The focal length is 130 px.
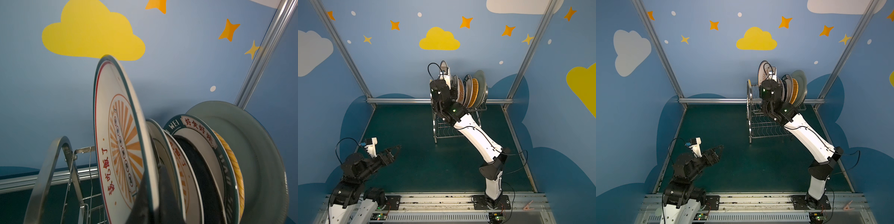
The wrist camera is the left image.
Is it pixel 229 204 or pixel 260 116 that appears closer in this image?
pixel 229 204

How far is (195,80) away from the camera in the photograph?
1.538ft

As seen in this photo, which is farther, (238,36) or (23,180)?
(23,180)

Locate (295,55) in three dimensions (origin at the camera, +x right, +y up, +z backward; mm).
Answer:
(483, 172, -395)

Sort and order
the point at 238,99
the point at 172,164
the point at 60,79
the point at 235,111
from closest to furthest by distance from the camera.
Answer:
the point at 172,164
the point at 235,111
the point at 60,79
the point at 238,99

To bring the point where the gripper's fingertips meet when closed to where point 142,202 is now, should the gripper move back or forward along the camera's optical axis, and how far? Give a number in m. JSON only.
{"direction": "back", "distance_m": 0.031}

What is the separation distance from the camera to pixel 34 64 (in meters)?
0.320

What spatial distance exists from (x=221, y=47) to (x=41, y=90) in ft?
1.910

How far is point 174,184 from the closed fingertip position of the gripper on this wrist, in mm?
56

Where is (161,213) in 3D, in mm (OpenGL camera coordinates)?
(6, -45, -62)

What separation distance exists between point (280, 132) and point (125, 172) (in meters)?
0.580

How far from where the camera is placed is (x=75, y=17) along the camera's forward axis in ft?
0.951

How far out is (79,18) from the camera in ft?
0.961

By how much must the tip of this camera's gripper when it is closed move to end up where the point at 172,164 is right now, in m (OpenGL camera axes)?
(0.026, -0.010, -0.046)

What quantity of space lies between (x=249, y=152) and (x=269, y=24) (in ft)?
1.608

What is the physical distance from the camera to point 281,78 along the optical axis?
0.439 m

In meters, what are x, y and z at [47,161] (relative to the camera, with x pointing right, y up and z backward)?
(-0.133, -0.060, -0.172)

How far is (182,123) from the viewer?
0.256 meters

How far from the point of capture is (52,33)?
29.5 centimetres

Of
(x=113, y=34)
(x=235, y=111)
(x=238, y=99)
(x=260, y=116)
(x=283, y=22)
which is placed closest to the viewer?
(x=235, y=111)

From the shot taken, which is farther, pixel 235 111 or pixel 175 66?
pixel 175 66

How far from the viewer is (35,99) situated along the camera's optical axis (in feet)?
1.195

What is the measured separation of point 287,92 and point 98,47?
25.02 inches

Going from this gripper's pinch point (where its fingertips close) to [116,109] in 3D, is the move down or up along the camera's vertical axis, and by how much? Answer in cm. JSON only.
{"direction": "up", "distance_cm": 4.7}

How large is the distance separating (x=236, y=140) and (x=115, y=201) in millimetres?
209

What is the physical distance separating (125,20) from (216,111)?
1.004ft

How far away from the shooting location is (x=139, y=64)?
38.6 cm
